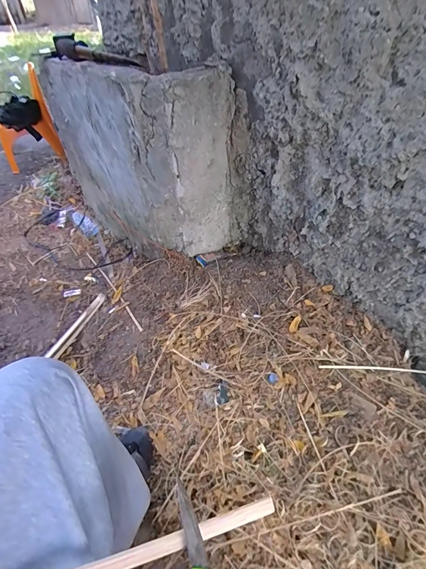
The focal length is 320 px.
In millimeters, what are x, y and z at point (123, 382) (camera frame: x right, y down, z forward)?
(-245, 268, 873)

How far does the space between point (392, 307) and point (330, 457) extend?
0.414 m

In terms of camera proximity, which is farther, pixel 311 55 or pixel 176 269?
pixel 176 269

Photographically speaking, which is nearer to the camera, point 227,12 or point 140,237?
point 227,12

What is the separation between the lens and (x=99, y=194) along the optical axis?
1284mm

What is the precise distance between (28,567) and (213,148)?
92.6 centimetres

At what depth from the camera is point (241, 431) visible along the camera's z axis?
76.3 centimetres

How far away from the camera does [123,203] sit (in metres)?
1.095

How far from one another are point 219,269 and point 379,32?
0.673 m

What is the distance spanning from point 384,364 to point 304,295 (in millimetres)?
279

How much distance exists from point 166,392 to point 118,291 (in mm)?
400

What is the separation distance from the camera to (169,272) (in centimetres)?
106.6

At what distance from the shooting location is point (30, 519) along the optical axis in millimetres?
341

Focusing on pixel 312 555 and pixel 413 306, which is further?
pixel 413 306

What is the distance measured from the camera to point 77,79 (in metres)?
0.990

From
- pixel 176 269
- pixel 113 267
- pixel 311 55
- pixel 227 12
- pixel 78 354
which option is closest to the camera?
pixel 311 55

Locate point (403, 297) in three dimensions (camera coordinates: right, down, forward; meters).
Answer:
(0.485, 0.034, 0.811)

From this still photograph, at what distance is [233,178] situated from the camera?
3.335ft

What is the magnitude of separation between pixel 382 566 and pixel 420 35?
93.1cm

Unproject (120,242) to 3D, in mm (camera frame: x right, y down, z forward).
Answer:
(-367, -164, 1261)

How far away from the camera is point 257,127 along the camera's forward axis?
86.1 centimetres

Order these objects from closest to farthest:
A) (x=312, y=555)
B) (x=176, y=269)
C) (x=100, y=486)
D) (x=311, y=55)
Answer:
(x=100, y=486), (x=312, y=555), (x=311, y=55), (x=176, y=269)

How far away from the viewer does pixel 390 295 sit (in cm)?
83.7
